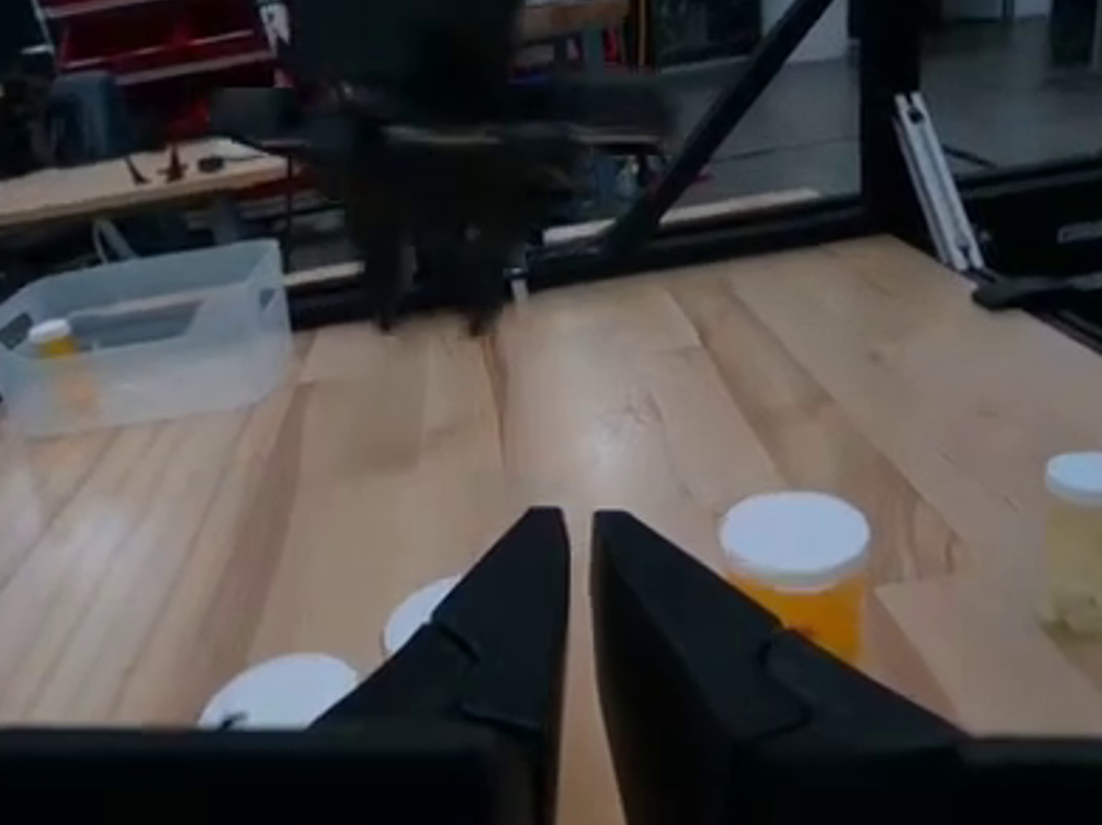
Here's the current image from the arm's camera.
I need the width of the white cap at (795, 535). Use centimetres. Something like 4.4 centimeters.
distance from camera to the pale yellow translucent medicine bottle at (1089, 478) in centimetres? 29.9 centimeters.
Work out how far the white cap at (795, 535) is from the camera's viewpoint. Use centimetres. Approximately 28.7 centimeters.
What's the as-the-crow-flies distance from the pale yellow translucent medicine bottle at (1089, 478) to the white cap at (795, 535) in centimetres? About 10.3 centimeters apart.
